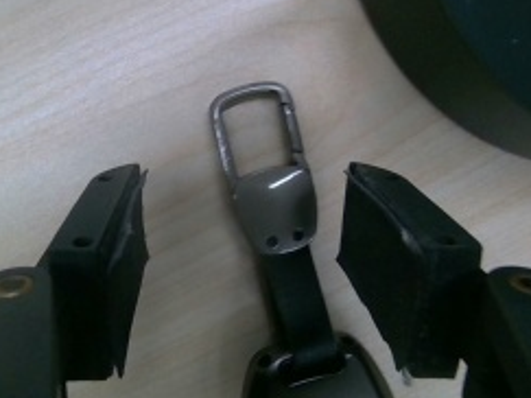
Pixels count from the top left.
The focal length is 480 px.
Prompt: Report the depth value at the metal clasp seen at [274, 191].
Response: Roughly 11.6 cm from the viewpoint.

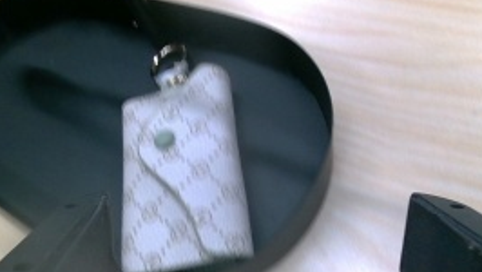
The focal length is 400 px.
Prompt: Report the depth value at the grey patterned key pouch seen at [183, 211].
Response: Roughly 17.5 cm from the viewpoint.

